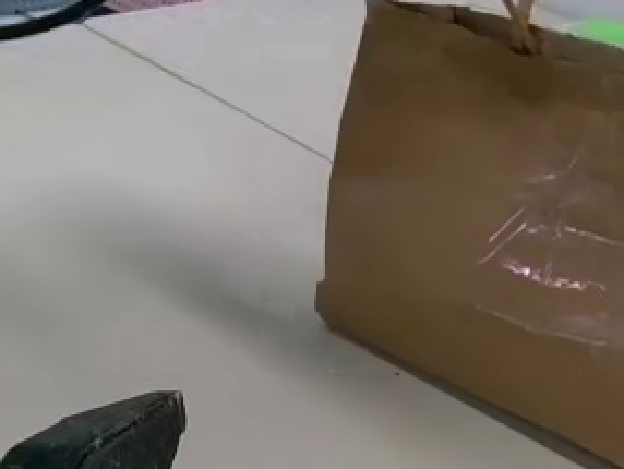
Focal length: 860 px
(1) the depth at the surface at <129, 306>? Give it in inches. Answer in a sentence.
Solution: The distance between the lens and the surface at <129, 306> is 15.0 inches.
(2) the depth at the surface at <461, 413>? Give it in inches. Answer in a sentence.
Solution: The distance between the lens and the surface at <461, 413> is 12.4 inches.
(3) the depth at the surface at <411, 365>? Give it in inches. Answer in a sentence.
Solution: The distance between the lens and the surface at <411, 365> is 13.5 inches.
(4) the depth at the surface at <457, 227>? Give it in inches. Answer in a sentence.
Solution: The distance between the lens and the surface at <457, 227> is 12.8 inches.
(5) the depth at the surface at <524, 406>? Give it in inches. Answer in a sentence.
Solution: The distance between the lens and the surface at <524, 406> is 12.2 inches.
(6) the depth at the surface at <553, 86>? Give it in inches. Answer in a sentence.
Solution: The distance between the lens and the surface at <553, 86> is 11.9 inches.
